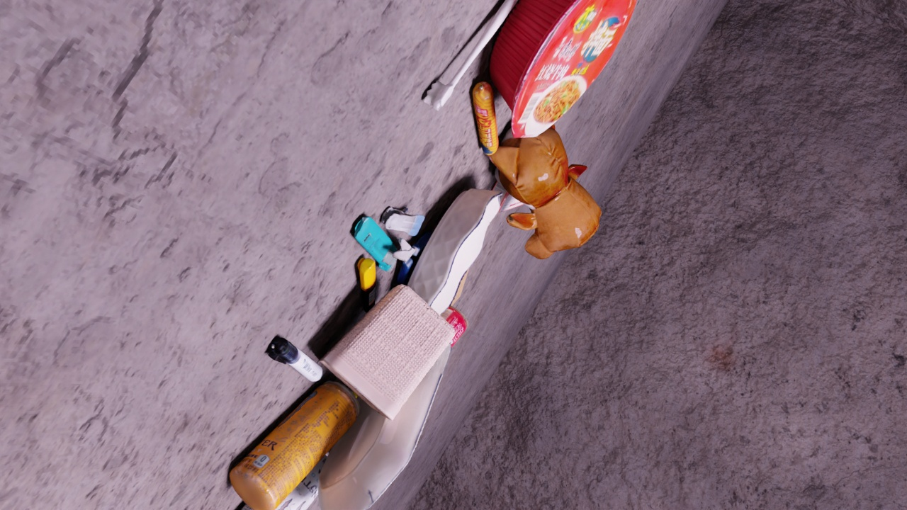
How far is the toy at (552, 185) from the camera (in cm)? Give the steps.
Edge pixels: (508, 139), (547, 258)
Real size parallel to the image plane ≈ 16.8 cm
Apparent size = √((547 − 508)² + (258 − 139)²) = 125 px
Focal length ≈ 650 px
Depth = focal length × real size / apparent size = 650 × 16.8 / 125 = 87.4 cm
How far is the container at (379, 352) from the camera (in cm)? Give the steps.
Edge pixels: (431, 307), (355, 392)
Real size parallel to the image plane ≈ 11.8 cm
Apparent size = √((431 − 355)² + (392 − 307)²) = 114 px
Depth = focal length × real size / apparent size = 650 × 11.8 / 114 = 67.3 cm
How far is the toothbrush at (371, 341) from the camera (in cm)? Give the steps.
Edge pixels: (386, 294), (381, 409)
Real size parallel to the image plane ≈ 14.6 cm
Apparent size = √((386 − 381)² + (409 − 294)²) = 115 px
Depth = focal length × real size / apparent size = 650 × 14.6 / 115 = 82.5 cm
